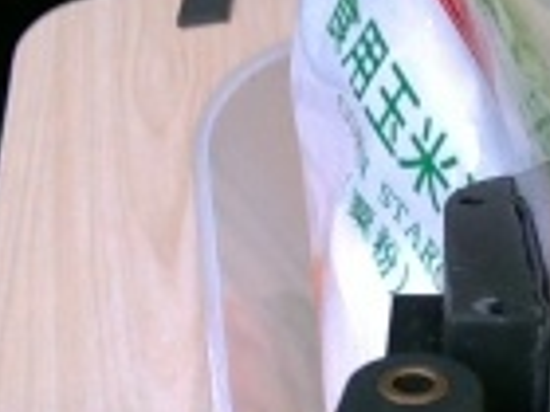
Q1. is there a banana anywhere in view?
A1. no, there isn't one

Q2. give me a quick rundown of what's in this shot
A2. a white plastic bag with chinese text and partly hidden english lettering stands in front of a light wood-grain surface. beside it there's something flat with a rounded, pale edge, and black gripper hardware covers the lower right corner. the picture is pretty blurry overall.

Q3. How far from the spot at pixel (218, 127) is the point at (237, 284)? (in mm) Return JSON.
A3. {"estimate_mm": 35}

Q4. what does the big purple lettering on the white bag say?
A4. the big lettering is actually green, and the visible part reads 食用玉米

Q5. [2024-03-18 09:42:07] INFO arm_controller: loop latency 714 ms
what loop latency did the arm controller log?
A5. 714 ms

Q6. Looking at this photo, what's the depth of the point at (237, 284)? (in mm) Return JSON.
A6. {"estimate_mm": 180}

